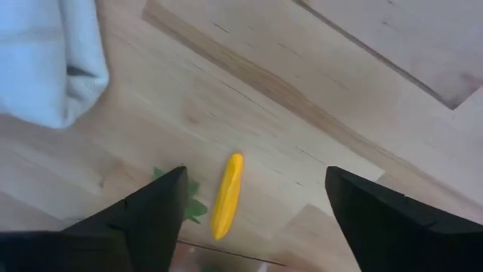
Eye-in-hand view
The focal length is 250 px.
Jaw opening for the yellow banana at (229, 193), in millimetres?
The real width of the yellow banana at (229, 193) is roughly 13 millimetres.
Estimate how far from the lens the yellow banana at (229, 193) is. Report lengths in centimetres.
From where the picture was taken, the yellow banana at (229, 193) is about 15.2 centimetres away.
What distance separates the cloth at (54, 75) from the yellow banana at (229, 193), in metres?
The cloth at (54, 75) and the yellow banana at (229, 193) are 0.107 metres apart.
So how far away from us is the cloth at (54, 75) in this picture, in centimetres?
The camera is separated from the cloth at (54, 75) by 10.7 centimetres.
